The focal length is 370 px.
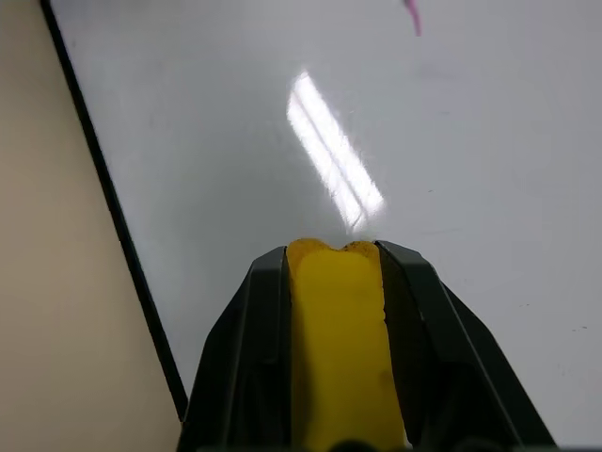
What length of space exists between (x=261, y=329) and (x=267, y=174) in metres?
0.074

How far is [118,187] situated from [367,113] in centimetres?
9.4

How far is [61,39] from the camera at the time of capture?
14.6 centimetres

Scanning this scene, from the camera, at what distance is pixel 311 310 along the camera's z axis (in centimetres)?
8.7

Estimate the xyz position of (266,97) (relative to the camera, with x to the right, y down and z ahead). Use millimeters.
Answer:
(-11, -47, 136)

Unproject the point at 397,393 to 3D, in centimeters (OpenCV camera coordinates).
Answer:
(2.2, 3.6, 7.9)

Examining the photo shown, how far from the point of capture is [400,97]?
0.131m

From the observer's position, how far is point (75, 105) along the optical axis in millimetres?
148

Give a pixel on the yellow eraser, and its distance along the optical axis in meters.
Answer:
[340, 348], 0.083 meters

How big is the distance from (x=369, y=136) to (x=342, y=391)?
8.6 centimetres

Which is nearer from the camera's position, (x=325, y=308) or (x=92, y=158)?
(x=325, y=308)

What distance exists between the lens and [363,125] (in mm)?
131

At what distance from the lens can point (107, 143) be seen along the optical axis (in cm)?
13.9

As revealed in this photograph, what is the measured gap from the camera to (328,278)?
9.2cm

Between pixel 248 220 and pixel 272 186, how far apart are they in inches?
0.57

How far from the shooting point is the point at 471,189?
0.407 feet

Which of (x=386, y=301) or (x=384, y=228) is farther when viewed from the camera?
(x=384, y=228)
